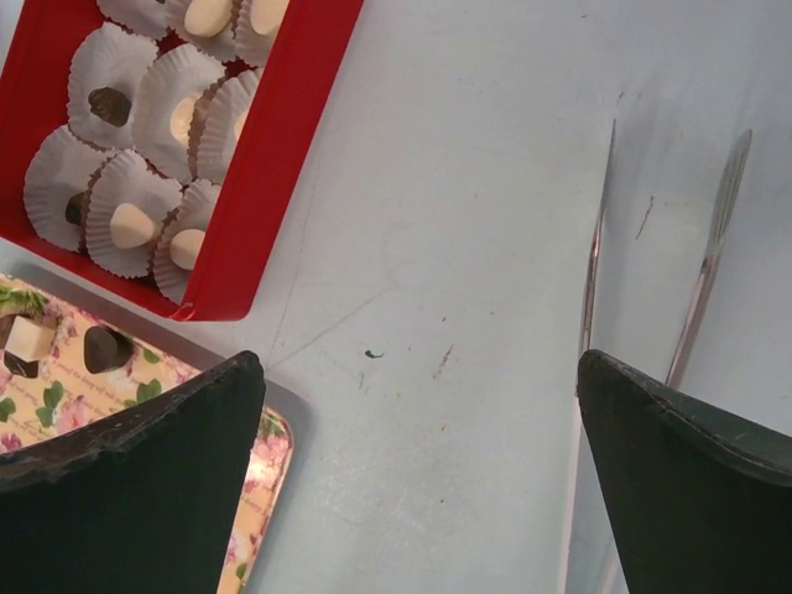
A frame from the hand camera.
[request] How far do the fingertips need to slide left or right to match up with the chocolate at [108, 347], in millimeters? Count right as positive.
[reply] -217
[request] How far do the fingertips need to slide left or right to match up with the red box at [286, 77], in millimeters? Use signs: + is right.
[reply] -76
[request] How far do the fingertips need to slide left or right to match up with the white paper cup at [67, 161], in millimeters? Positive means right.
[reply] -268
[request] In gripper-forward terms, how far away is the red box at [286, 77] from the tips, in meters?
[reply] 0.211
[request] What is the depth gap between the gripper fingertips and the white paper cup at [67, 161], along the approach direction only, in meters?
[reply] 0.254
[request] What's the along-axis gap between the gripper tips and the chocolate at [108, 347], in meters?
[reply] 0.127
